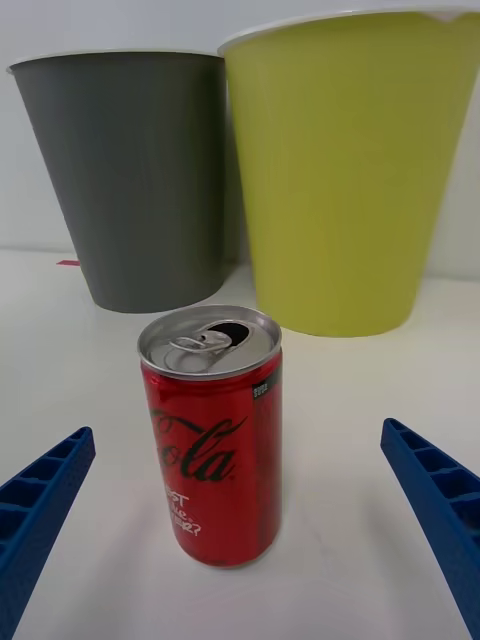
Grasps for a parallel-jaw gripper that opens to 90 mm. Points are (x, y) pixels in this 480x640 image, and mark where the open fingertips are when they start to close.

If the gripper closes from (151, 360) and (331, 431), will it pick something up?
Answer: Yes

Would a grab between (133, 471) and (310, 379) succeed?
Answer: Yes

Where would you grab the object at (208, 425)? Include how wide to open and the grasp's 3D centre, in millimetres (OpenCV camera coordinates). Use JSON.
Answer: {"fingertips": [[120, 412], [309, 392]], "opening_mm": 74, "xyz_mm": [-8, 31, 153]}

